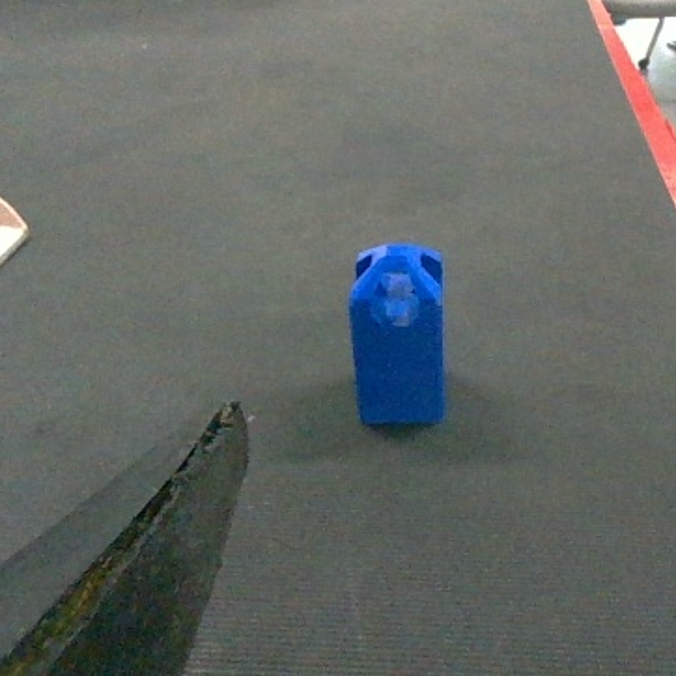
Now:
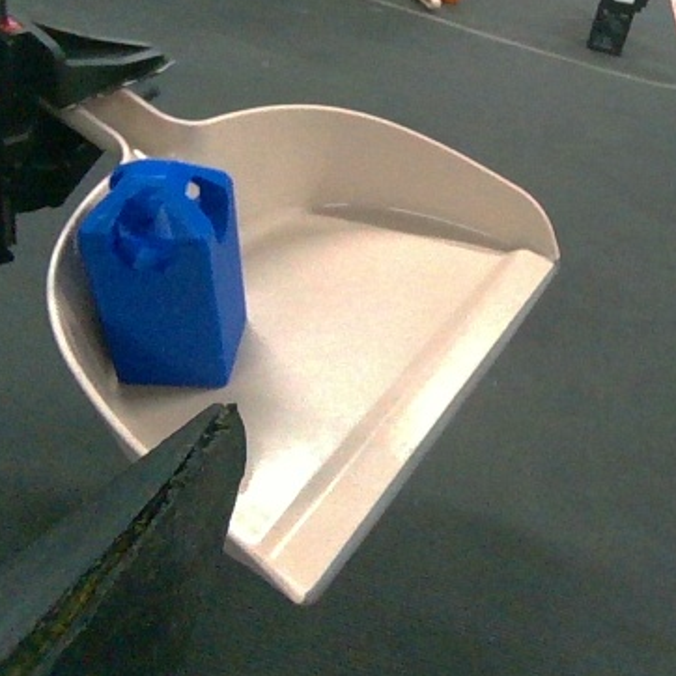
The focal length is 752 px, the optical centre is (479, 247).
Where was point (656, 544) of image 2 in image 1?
[541, 323]
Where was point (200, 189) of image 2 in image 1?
moved
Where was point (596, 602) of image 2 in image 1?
[481, 378]
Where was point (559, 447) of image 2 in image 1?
hidden
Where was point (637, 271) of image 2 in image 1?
[517, 129]
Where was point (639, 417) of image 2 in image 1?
[522, 234]
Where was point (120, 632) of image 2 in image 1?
on the gripper
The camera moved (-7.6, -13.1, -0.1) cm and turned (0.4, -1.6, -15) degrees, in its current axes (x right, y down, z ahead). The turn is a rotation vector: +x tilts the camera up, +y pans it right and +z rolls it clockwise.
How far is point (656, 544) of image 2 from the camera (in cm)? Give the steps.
Same point in image 1: (541, 323)
Lens distortion: small
Corrected for the turn = (541, 323) rotated by (-0.4, 1.6, 15) degrees = (539, 345)
Shift in y = 345 - 544 = -199 px
Pixels from centre = 345 - 247 = 98 px
Depth = (focal length * move down - pixels from centre * move ahead) / shift = (752 * (-13.1) - 98 * (-0.1)) / (-199) = (-9851.2 - (-9.8)) / (-199) = -9841.4 / (-199) = 49.5 cm
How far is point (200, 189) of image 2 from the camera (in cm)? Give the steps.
Same point in image 1: it moved, so can't triangulate
Estimated depth: about 29.4 cm
